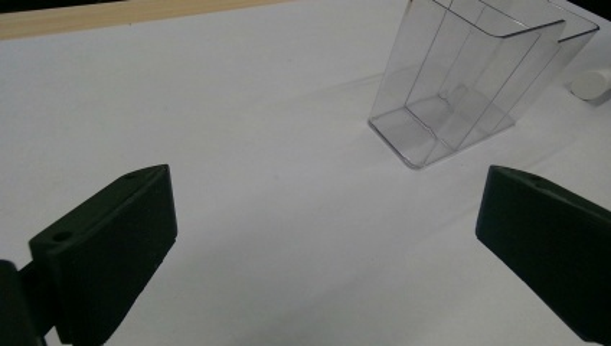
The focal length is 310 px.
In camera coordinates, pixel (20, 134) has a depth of 208 mm.
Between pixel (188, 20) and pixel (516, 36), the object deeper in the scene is pixel (188, 20).
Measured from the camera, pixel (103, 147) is 208 mm away.
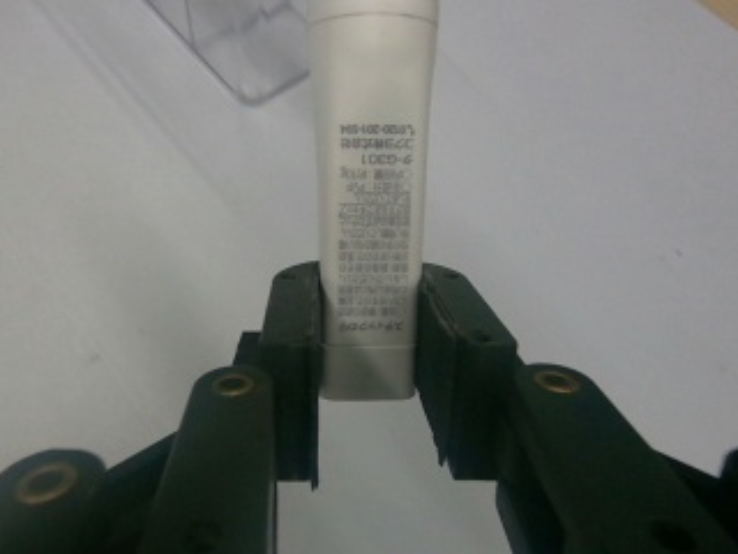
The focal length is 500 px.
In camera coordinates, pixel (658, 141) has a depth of 265 mm.
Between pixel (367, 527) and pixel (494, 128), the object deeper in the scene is pixel (494, 128).
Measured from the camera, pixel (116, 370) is 170 mm away.
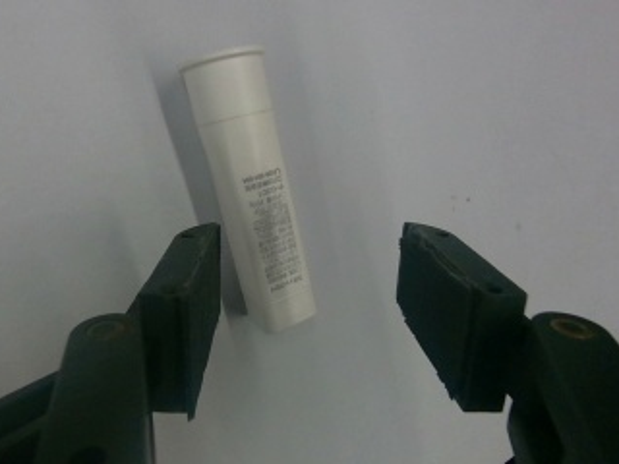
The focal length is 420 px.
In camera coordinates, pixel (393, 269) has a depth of 186 mm.
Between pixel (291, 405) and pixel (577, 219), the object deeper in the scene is pixel (577, 219).
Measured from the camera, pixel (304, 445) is 175 mm away.
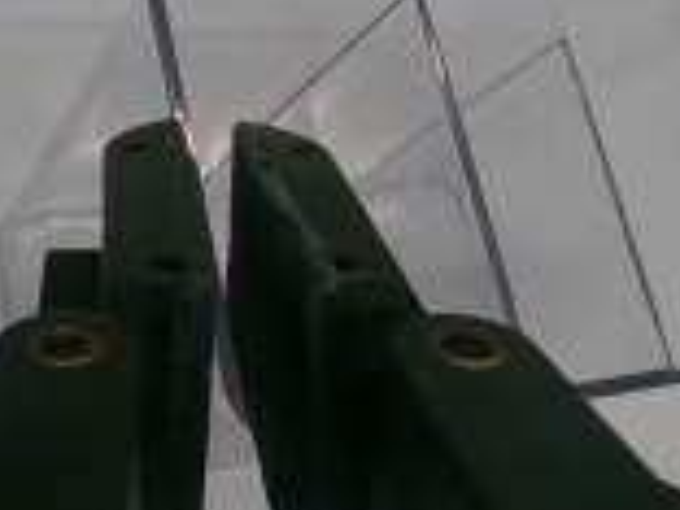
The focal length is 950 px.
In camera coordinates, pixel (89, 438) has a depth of 63 mm.
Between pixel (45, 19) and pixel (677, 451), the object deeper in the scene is pixel (677, 451).
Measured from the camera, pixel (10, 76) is 203 mm away.
